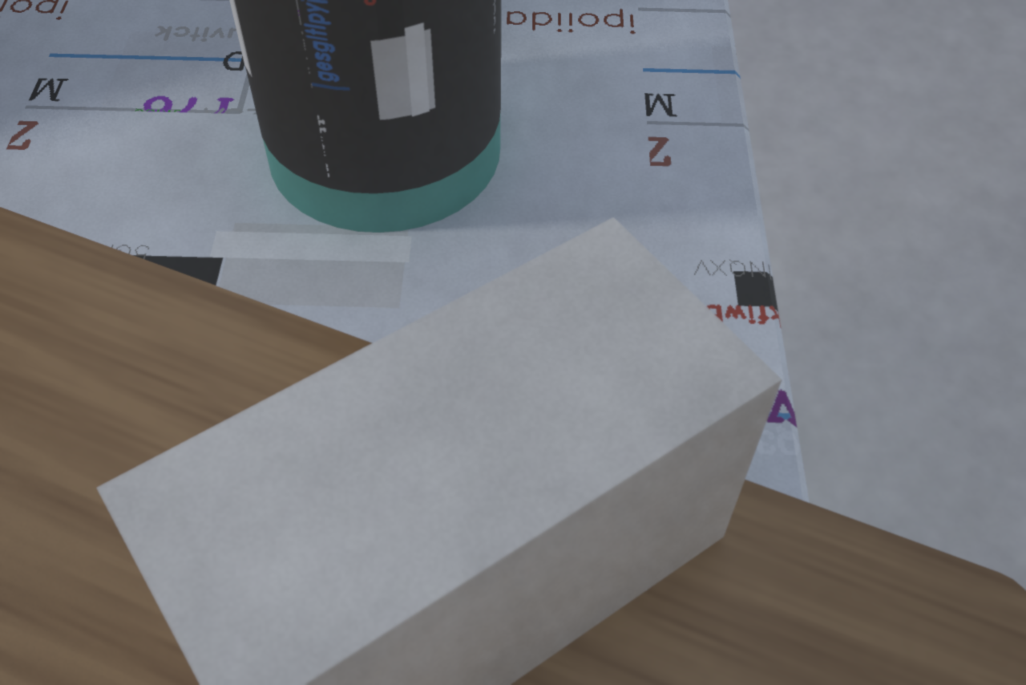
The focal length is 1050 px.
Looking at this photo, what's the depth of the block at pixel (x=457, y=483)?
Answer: 17.2 cm from the camera.
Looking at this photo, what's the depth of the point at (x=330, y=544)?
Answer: 16.5 cm from the camera.
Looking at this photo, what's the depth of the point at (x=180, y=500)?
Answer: 17.0 cm from the camera.
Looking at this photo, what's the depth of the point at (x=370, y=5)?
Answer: 23.1 cm from the camera.
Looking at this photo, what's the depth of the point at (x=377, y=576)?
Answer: 16.2 cm from the camera.
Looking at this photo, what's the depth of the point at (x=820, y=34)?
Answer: 162.5 cm from the camera.
